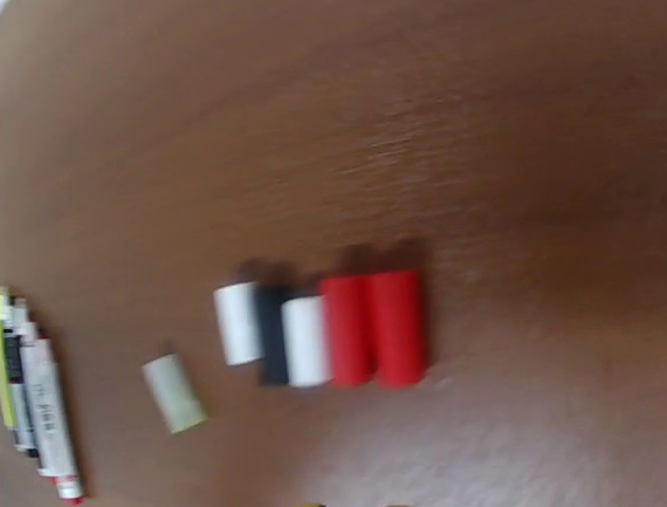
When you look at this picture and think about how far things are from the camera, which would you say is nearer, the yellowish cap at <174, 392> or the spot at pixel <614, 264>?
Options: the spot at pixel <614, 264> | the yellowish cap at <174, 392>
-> the spot at pixel <614, 264>
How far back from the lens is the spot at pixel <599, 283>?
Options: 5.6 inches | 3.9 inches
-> 5.6 inches
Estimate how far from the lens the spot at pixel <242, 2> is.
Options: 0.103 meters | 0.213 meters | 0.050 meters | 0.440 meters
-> 0.213 meters
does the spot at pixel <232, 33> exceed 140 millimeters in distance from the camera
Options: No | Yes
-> Yes
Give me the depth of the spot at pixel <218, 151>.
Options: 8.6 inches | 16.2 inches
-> 8.6 inches
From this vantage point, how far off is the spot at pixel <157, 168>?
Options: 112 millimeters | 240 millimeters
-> 240 millimeters
